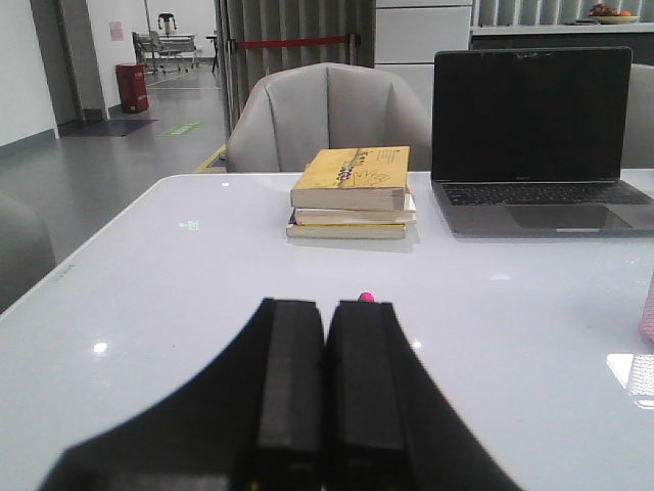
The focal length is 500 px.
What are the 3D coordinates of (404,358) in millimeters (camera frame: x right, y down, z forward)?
(14, 25, 93)

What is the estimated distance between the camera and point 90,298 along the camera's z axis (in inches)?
20.50

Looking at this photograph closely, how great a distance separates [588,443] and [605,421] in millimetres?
27

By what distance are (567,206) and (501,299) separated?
11.16 inches

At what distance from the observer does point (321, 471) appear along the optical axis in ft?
0.226

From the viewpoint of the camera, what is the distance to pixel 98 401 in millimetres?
378

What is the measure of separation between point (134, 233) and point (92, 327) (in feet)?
0.743

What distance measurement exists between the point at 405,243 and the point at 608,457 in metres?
0.339

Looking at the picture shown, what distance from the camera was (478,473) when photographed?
67 mm

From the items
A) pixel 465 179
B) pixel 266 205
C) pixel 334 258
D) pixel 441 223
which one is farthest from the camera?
pixel 465 179

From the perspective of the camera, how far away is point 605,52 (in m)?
0.774

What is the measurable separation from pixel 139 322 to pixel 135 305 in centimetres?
3.5

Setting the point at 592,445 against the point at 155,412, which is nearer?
the point at 155,412

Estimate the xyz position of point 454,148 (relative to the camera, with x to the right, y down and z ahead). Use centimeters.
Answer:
(20.5, -12.0, 81.6)

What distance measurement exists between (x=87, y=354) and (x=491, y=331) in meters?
0.352

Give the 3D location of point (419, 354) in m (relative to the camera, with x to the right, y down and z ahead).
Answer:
(0.077, 0.110, 0.421)

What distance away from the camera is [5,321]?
1.582ft

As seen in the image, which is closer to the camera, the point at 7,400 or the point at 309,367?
the point at 309,367

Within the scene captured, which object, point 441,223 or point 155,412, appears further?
point 441,223

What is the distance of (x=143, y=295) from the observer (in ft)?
1.715

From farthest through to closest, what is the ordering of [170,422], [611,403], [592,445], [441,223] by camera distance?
[441,223] > [611,403] > [592,445] > [170,422]

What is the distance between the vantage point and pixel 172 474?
6.1 centimetres

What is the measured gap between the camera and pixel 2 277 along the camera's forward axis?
2.286 ft
